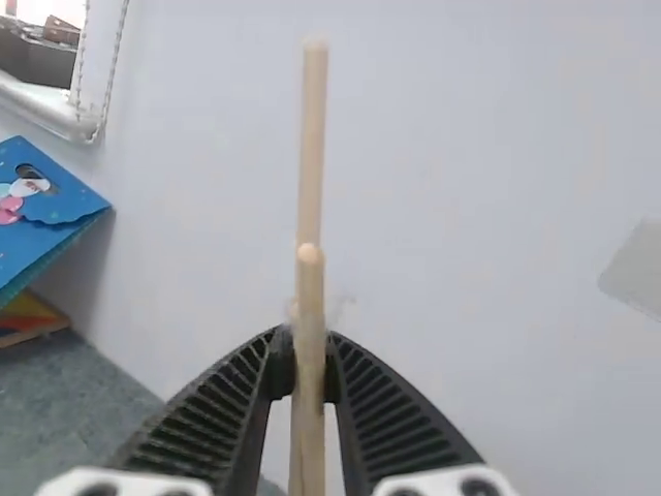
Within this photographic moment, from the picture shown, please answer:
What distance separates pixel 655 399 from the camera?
344 millimetres

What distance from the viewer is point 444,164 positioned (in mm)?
372

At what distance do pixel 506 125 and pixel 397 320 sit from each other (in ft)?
0.599

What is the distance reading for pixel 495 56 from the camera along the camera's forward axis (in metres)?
0.343

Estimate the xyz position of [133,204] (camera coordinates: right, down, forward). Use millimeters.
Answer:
(-209, -42, 516)

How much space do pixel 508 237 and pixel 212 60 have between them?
30.6 cm

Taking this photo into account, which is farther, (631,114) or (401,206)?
(401,206)

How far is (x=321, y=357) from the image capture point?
0.385 feet

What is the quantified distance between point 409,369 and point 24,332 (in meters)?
0.454

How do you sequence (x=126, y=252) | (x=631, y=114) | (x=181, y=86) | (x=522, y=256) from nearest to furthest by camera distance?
(x=631, y=114), (x=522, y=256), (x=181, y=86), (x=126, y=252)

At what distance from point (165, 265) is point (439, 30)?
357mm

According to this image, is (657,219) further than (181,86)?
No

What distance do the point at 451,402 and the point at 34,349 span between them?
47.3 cm

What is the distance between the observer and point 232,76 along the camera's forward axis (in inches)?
17.04

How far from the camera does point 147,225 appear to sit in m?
0.515

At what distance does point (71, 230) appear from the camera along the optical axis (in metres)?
0.509

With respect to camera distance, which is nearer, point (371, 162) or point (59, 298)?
point (371, 162)

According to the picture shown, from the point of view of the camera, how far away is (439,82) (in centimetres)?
36.1

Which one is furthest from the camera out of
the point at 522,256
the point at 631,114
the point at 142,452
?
the point at 522,256

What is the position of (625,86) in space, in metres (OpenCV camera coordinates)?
(0.202, -0.105, 0.315)

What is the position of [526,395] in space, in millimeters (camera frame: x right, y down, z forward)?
(162, 123, 379)

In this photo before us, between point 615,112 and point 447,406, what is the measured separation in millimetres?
264

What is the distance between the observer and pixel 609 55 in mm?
315
